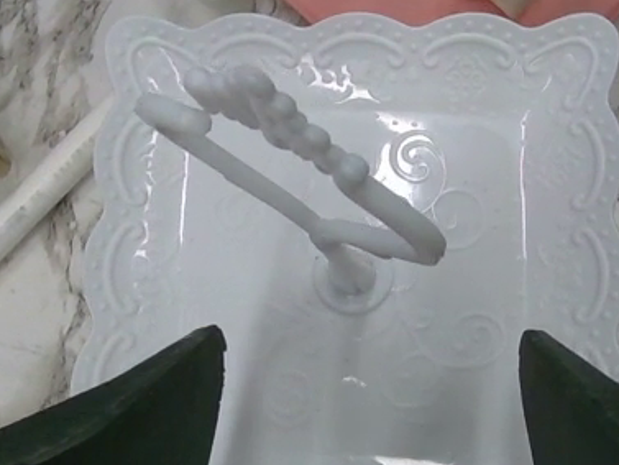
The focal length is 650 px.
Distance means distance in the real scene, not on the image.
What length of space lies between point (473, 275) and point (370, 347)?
34 millimetres

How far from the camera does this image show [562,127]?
0.17 metres

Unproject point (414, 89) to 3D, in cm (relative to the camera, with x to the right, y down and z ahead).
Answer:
(3.0, -4.0, 18.2)

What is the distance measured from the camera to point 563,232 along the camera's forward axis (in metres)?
0.17

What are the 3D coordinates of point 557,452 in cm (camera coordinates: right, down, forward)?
(4.4, 3.9, 10.8)

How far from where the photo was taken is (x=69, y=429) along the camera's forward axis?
0.09m

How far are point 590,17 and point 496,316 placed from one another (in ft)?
0.28

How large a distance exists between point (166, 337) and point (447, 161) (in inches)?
3.63

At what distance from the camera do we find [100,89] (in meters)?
0.49

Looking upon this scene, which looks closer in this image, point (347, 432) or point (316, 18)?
point (347, 432)

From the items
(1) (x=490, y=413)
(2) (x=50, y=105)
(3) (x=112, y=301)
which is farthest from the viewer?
(2) (x=50, y=105)

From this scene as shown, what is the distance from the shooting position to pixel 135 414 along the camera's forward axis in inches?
4.07

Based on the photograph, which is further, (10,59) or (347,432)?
(10,59)

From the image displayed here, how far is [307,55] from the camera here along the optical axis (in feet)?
0.61

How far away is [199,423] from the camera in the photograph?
13.4cm

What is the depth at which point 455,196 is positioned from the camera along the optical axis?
177 mm

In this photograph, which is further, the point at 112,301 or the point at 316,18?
the point at 316,18

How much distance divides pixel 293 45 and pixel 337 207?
4.8 cm

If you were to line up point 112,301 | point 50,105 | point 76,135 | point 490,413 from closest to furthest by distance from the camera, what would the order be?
point 490,413 < point 112,301 < point 76,135 < point 50,105

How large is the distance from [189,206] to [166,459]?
89 mm

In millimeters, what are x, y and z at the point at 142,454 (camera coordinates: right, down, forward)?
(-26, 35, 105)

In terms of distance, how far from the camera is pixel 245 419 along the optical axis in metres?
0.18

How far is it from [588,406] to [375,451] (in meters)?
0.08
